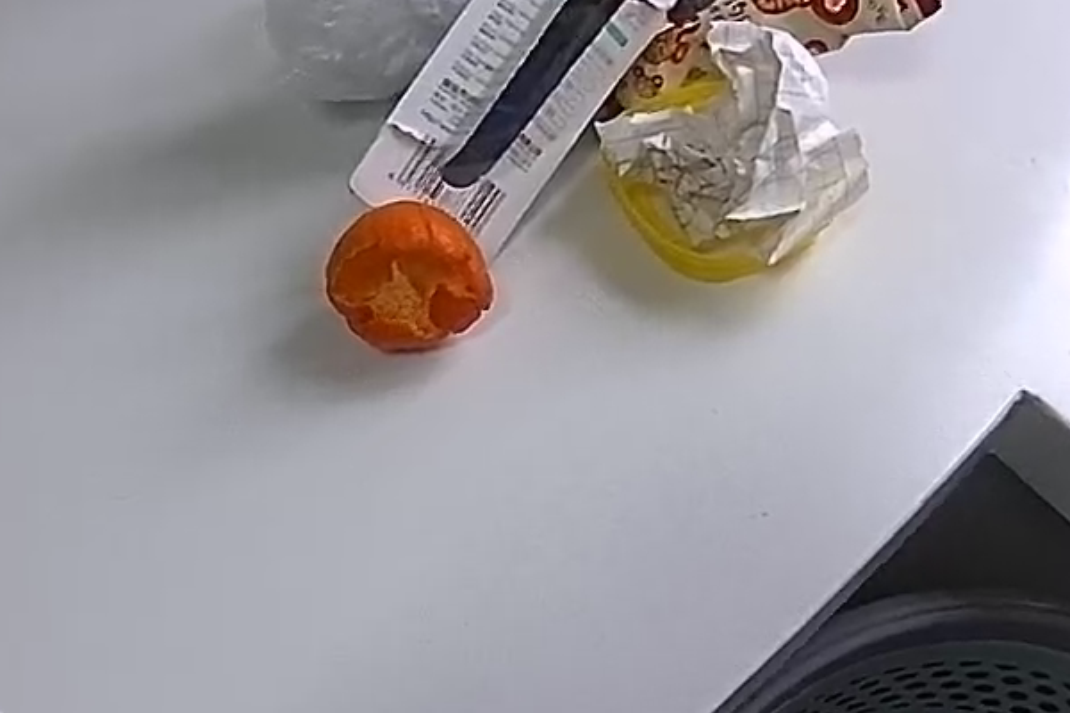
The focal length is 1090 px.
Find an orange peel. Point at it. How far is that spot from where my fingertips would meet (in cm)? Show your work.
Where the fingertips would meet: at (474, 702), depth ≈ 13.1 cm
Orange peel: at (411, 280), depth ≈ 30.2 cm
Forward = object depth - fingertip depth = 30.2 - 13.1 = 17.1 cm
Right of the fingertips ≈ -1.8 cm
Down from the fingertips ≈ -7.3 cm
Total distance = √(forward² + right² + down²) = √(17.1² + (-1.8)² + (-7.3)²) = 18.7 cm
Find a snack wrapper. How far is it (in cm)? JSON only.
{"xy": [844, 0], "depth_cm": 32.6}
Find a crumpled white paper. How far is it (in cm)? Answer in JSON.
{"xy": [737, 134], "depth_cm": 30.3}
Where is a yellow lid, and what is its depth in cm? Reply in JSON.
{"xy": [719, 259], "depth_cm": 31.9}
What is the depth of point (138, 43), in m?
0.412
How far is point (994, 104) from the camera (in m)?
0.366
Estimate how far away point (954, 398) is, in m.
0.304
